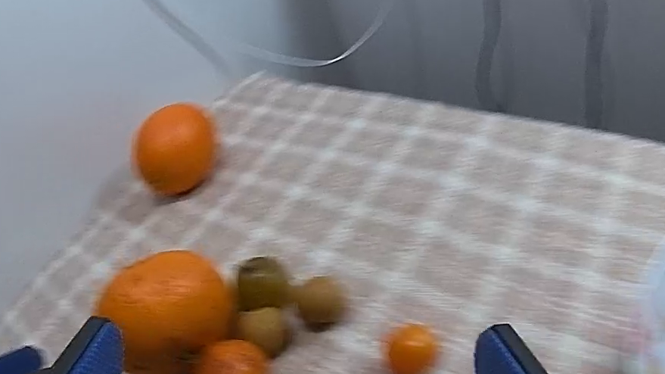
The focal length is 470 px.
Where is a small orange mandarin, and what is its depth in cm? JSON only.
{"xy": [411, 349], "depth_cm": 18.7}
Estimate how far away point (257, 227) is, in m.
0.307
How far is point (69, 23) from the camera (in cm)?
33.1
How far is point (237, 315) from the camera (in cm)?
24.6
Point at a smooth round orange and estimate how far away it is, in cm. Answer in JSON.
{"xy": [175, 141], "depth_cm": 33.6}
